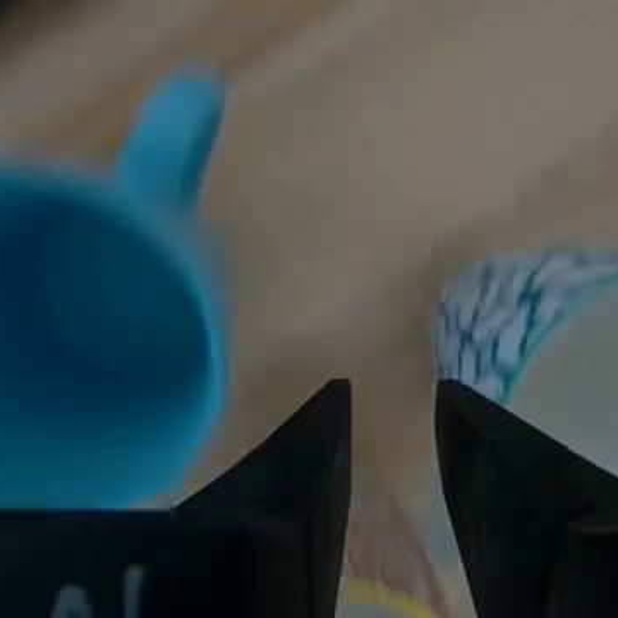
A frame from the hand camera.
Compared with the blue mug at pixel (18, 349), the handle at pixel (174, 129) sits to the right in the photo.
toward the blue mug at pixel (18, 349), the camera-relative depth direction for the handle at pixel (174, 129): farther
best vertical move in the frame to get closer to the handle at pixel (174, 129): up
